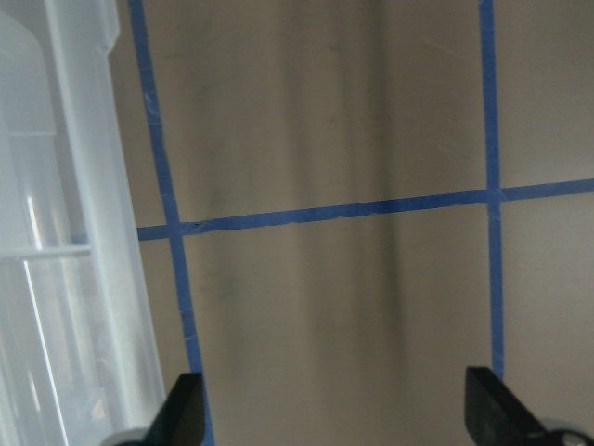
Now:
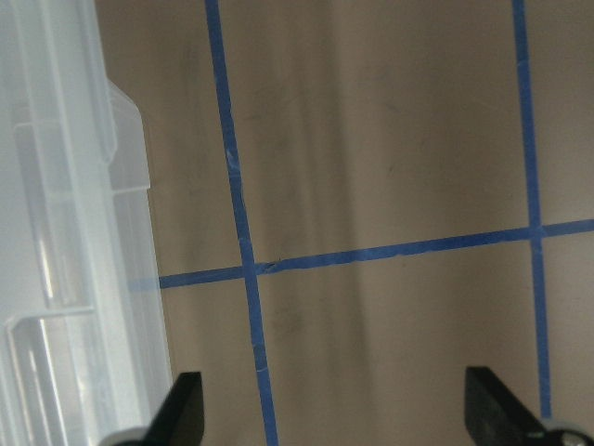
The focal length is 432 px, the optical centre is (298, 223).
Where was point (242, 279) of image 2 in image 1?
[166, 239]
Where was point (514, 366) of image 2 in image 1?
[464, 340]
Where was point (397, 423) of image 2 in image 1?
[336, 396]
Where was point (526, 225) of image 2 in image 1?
[483, 187]
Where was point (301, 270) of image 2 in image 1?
[231, 232]
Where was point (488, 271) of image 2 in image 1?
[439, 237]
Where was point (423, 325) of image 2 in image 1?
[366, 294]
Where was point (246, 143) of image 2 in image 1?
[167, 86]
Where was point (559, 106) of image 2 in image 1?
[528, 50]
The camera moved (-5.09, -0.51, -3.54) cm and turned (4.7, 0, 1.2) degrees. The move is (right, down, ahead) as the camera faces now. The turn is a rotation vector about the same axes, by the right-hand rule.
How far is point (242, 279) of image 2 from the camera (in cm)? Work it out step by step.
Match in image 1: (166, 239)
Lens distortion: small
Corrected for the turn = (166, 239) rotated by (-4.7, 0, -1.2) degrees = (166, 277)
Disparity in x = 166 - 242 = -76 px
Pixels from centre = 166 - 298 = -132 px
Depth = (focal length × move right - pixels from centre × move ahead) / disparity = (432 × (-5.09) - (-132) × (-3.54)) / (-76) = (-2198.88 - 467.28) / (-76) = -2666.16 / (-76) = 35.1 cm
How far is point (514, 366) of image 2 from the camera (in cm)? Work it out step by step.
Match in image 1: (464, 340)
Lens distortion: small
Corrected for the turn = (464, 340) rotated by (-4.7, 0, -1.2) degrees = (471, 375)
Disparity in x = 471 - 514 = -43 px
Pixels from centre = 471 - 298 = 173 px
Depth = (focal length × move right - pixels from centre × move ahead) / disparity = (432 × (-5.09) - 173 × (-3.54)) / (-43) = (-2198.88 - (-612.42)) / (-43) = -1586.46 / (-43) = 36.9 cm
